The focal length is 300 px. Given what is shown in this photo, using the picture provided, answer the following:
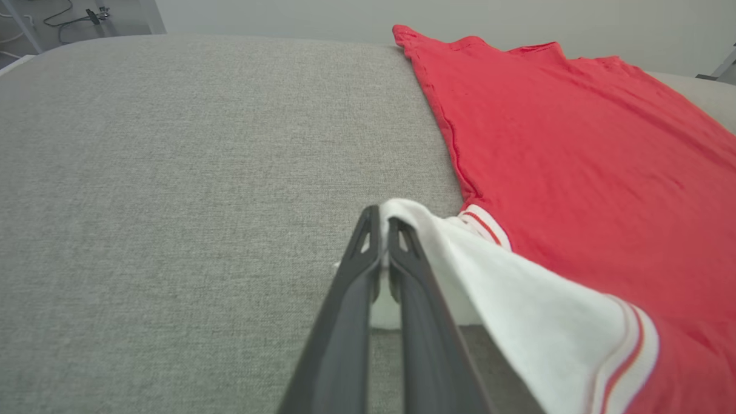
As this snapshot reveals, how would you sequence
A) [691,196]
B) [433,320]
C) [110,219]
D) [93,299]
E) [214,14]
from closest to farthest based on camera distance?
[433,320], [93,299], [110,219], [691,196], [214,14]

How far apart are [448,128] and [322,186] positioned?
0.105 meters

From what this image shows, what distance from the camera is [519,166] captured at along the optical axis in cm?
20.6

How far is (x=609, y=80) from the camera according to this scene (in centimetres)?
31.8

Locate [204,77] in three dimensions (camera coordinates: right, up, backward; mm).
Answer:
(-138, 110, -246)

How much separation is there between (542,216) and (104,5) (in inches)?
66.04

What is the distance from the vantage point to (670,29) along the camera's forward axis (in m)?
0.536

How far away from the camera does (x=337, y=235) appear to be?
0.162 metres

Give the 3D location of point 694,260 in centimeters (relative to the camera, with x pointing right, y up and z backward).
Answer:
(20.5, -3.4, -17.4)

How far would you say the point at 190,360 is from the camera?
0.406ft

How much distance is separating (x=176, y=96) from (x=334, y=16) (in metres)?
0.396

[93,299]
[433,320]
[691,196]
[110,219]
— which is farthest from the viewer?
[691,196]

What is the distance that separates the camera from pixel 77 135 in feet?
0.638

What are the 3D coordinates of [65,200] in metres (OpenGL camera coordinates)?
(-0.171, 0.004, -0.162)

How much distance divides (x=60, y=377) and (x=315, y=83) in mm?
237

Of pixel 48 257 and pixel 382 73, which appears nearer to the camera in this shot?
pixel 48 257

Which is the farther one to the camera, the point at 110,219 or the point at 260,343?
the point at 110,219

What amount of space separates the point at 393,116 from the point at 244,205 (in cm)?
13.1

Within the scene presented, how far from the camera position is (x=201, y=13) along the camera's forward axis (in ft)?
1.656

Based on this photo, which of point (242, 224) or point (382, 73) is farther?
point (382, 73)

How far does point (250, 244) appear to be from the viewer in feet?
0.508

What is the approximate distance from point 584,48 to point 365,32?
445mm

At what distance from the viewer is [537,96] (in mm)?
274
